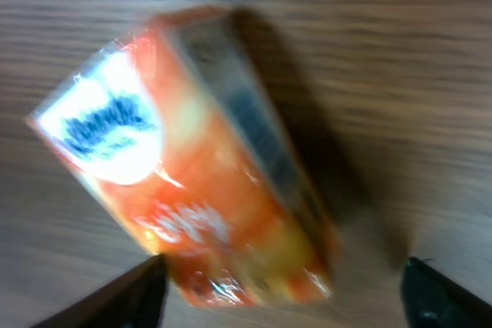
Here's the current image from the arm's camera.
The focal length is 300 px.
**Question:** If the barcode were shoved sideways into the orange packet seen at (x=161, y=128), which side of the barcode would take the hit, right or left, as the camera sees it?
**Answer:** left

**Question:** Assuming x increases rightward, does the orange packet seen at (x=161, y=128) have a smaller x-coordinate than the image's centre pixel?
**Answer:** yes

